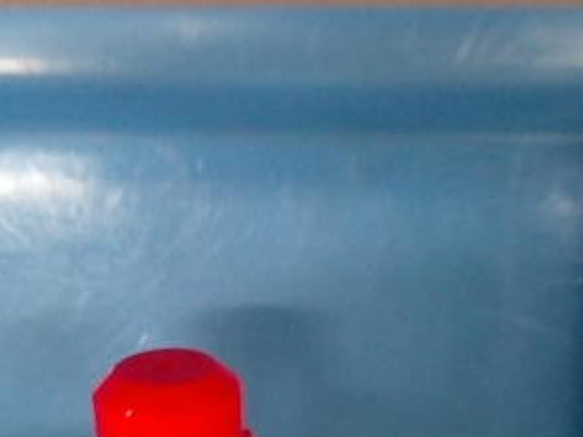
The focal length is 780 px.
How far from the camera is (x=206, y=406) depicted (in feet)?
0.43

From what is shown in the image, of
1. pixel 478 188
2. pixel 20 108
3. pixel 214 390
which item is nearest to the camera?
pixel 214 390

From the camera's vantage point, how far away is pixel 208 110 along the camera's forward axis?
16.4 centimetres

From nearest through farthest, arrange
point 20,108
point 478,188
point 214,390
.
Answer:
point 214,390, point 20,108, point 478,188

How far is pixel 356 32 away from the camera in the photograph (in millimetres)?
150

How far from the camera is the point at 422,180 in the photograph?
0.595 ft

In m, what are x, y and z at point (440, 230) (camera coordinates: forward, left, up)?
(0.183, -0.034, -0.003)

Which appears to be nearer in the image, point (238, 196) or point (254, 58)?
point (254, 58)

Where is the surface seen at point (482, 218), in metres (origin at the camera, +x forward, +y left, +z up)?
(0.183, -0.043, 0.000)

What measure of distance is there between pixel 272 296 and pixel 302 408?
0.03m

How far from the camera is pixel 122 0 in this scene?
172 mm

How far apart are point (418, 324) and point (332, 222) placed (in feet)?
0.11

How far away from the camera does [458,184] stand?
0.18 meters

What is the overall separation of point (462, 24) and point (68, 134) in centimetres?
8.5

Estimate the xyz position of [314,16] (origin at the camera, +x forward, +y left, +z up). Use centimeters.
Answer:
(14.9, -0.4, 3.7)

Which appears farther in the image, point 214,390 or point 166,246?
point 166,246

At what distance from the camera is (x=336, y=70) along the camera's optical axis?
0.496 feet

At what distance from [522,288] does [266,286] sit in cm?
6.0

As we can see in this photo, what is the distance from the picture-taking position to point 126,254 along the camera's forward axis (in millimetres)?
178

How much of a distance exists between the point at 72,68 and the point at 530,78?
0.282 ft

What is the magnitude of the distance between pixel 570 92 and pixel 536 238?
1.54 inches

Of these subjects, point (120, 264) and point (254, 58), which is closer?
point (254, 58)

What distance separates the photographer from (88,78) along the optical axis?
0.15 m
